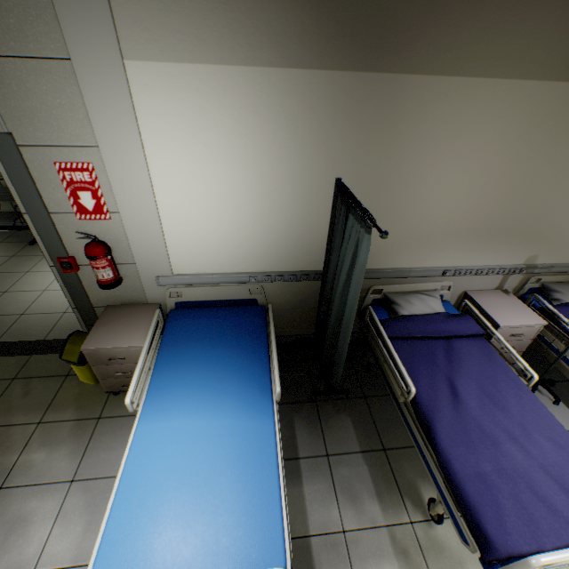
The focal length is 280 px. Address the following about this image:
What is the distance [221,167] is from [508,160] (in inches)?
94.3

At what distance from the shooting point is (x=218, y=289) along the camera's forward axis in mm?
2809

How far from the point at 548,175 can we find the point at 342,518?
10.9ft

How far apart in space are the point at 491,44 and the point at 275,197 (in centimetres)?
178

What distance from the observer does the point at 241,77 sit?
188 cm

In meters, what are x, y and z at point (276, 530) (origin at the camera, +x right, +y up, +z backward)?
(-0.04, -1.33, -1.54)

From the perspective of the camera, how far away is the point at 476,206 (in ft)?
8.63

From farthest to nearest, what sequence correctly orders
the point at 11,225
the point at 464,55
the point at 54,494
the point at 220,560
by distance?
1. the point at 11,225
2. the point at 54,494
3. the point at 464,55
4. the point at 220,560

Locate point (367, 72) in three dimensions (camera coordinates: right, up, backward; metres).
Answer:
(0.57, 1.44, -1.94)

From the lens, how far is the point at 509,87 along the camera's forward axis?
2082 millimetres

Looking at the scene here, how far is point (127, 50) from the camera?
174 centimetres

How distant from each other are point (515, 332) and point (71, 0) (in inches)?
167

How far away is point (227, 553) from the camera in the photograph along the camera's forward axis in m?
1.46

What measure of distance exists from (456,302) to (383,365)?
4.88 feet

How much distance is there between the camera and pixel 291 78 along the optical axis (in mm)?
1911

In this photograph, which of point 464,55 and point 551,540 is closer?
point 551,540

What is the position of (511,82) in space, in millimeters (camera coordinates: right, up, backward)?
(1648, 1468, -2064)

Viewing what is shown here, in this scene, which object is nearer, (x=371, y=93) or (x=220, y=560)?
(x=220, y=560)

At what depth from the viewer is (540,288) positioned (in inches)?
130

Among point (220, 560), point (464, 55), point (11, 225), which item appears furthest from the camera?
point (11, 225)

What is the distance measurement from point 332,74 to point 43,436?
3657 mm

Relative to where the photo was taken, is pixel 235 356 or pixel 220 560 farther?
pixel 235 356

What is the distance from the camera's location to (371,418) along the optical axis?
8.78 feet
